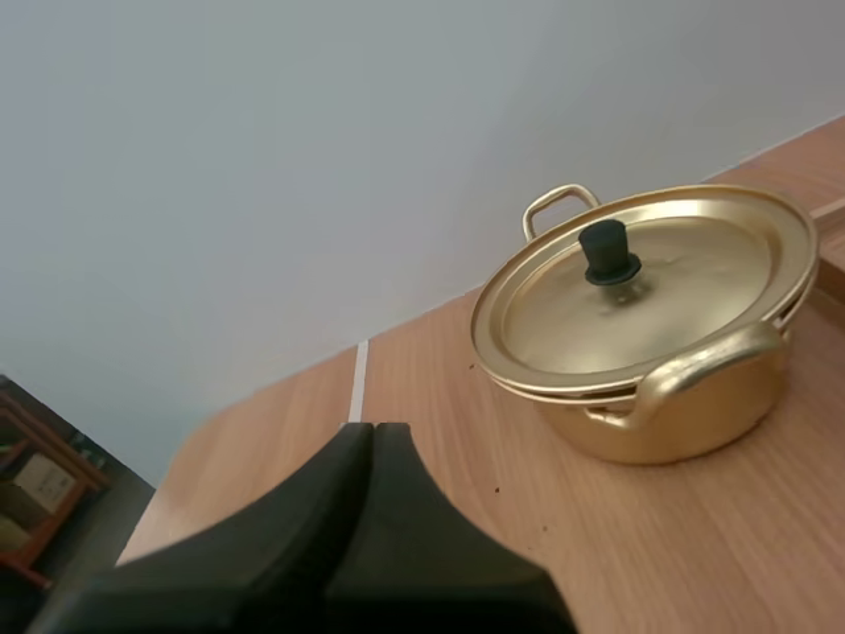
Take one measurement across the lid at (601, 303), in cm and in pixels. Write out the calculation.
Physical span ≈ 16.4 cm
Edges: (480, 359), (801, 213)
Span in the image = √((801 - 480)² + (359 - 213)²) = 353 px
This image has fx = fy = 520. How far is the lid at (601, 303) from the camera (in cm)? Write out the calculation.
Depth = focal length × physical span / span in the image = 520 × 16.4 / 353 = 24.2 cm
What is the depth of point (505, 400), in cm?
34.7
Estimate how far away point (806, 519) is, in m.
0.202
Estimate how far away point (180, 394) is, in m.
0.544
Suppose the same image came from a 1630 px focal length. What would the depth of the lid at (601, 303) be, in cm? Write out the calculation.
Depth = focal length × physical span / span in the image = 1630 × 16.4 / 353 = 75.7 cm
